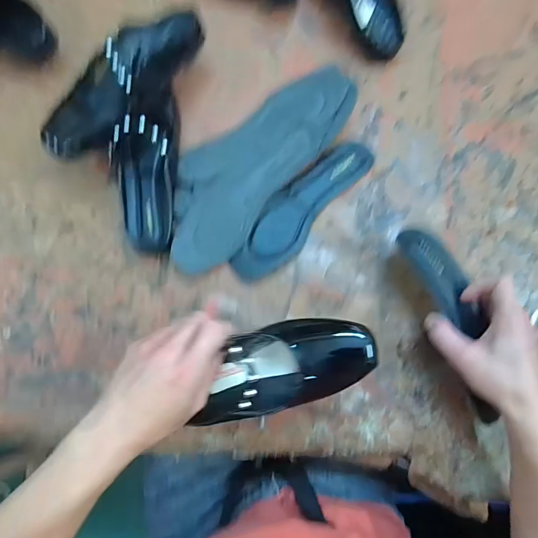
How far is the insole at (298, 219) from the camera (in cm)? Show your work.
Edge pixels: (356, 142), (239, 278)
True span ≈ 22.0 cm
Apparent span = √((356 − 239)² + (278 − 142)²) = 179 px
Focal length ≈ 380 px
Depth = focal length × true span / apparent span = 380 × 22.0 / 179 = 46.7 cm
